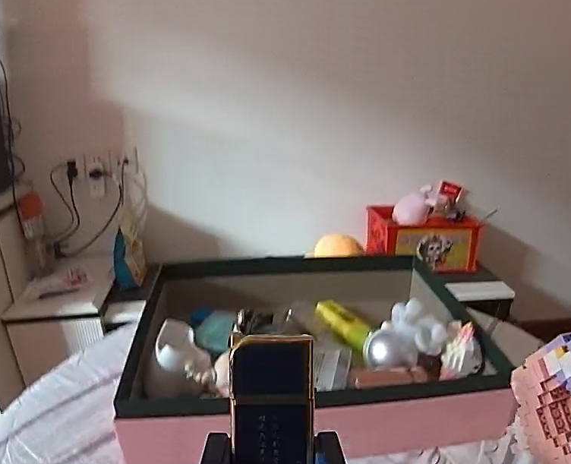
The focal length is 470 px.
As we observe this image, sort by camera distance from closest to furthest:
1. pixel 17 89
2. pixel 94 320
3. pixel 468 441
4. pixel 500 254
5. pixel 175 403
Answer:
1. pixel 175 403
2. pixel 468 441
3. pixel 94 320
4. pixel 17 89
5. pixel 500 254

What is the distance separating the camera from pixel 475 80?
58.04 inches

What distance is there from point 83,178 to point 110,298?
40.7 cm

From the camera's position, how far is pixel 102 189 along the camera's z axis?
1.394m

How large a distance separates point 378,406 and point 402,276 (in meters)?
0.249

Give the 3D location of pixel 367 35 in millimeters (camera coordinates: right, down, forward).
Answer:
(259, -639, 1396)

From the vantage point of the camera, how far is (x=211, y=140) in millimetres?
1424

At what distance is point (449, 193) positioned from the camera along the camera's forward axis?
154.1 centimetres

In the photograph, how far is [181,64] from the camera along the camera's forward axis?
1348mm

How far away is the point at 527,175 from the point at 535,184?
55 millimetres

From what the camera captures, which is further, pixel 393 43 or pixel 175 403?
pixel 393 43

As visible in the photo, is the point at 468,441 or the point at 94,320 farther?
the point at 94,320

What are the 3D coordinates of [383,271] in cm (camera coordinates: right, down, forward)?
(10.7, 4.1, 50.7)

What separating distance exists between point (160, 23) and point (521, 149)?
4.237ft

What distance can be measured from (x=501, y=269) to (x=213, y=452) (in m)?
1.800

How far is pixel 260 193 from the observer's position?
58.65 inches

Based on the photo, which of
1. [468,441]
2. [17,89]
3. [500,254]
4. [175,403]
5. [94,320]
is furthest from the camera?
[500,254]

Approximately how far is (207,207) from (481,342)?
1.215 m

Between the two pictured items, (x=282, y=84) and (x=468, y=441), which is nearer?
(x=468, y=441)

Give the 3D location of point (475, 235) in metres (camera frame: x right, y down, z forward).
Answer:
(0.595, -0.007, 1.392)

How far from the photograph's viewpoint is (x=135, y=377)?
0.994ft

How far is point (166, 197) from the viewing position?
1.452 meters

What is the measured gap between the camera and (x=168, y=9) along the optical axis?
129.7 centimetres
